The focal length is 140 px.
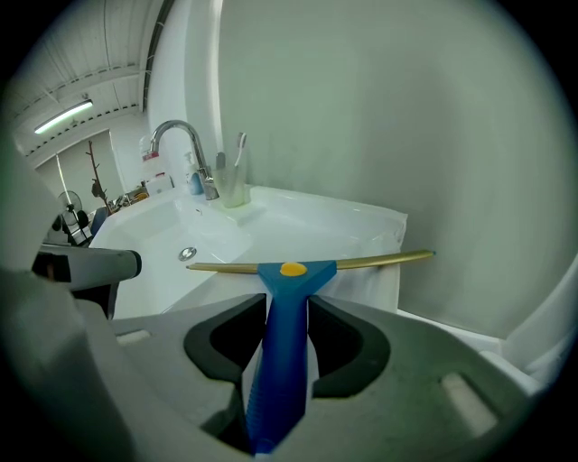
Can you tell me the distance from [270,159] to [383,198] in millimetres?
365

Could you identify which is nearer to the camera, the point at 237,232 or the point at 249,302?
the point at 249,302

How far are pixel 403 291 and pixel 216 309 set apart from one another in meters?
0.497

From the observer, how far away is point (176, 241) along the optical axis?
461 millimetres

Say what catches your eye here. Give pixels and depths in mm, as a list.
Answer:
- blue handle (284, 333): 79 mm

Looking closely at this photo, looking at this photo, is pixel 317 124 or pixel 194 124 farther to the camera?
pixel 194 124

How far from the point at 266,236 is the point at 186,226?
484mm

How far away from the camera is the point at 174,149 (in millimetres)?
707

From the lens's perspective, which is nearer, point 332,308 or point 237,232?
point 332,308

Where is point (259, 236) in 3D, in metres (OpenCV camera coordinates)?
(-0.055, 0.013, 0.266)

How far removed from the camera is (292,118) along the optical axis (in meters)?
0.321

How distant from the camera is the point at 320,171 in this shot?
1.141 ft

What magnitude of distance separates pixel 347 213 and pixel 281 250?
135mm

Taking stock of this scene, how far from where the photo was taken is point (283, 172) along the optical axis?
42.7 cm

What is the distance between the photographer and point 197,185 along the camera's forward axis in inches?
17.71

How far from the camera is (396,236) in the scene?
0.574 ft

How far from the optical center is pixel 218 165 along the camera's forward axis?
0.341 meters

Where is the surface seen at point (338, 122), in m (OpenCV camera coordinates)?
(0.118, -0.252, 0.259)
